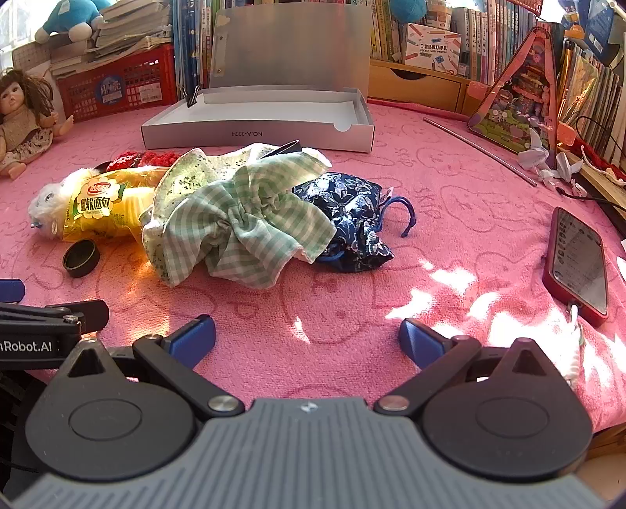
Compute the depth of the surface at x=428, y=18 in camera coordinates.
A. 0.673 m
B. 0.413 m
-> B
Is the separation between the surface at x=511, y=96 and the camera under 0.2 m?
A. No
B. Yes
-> A
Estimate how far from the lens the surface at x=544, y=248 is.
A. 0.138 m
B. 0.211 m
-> B
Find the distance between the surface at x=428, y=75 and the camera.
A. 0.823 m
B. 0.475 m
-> B
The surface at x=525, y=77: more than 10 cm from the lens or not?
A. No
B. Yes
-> B
